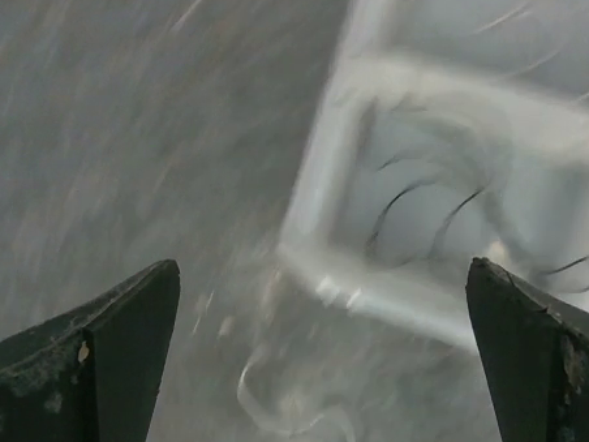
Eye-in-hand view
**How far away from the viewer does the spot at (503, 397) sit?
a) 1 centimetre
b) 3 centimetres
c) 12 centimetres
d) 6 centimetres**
c) 12 centimetres

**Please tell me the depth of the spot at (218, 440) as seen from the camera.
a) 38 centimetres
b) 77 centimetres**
a) 38 centimetres

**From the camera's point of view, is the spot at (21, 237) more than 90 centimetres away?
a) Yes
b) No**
b) No

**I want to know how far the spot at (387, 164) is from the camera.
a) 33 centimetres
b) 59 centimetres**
a) 33 centimetres

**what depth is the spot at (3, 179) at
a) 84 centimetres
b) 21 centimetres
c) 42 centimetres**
c) 42 centimetres

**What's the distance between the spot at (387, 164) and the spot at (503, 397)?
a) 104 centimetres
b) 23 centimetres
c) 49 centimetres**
b) 23 centimetres

